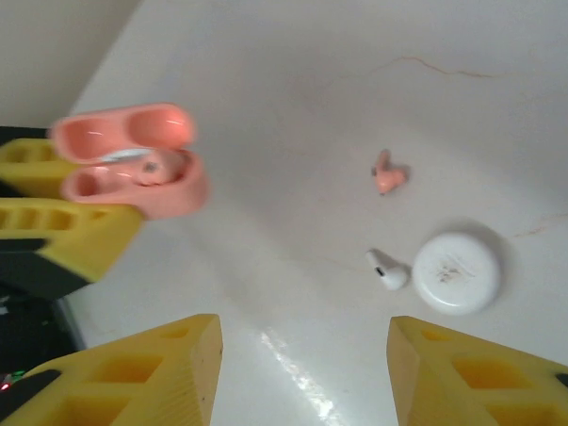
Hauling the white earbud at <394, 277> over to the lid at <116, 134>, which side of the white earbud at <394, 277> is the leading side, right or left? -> left
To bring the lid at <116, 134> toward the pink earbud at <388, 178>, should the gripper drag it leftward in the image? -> no
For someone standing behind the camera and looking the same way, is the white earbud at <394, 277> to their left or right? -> right
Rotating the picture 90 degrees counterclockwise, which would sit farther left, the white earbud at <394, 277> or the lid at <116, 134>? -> the lid
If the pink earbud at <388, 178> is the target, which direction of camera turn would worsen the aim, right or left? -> left
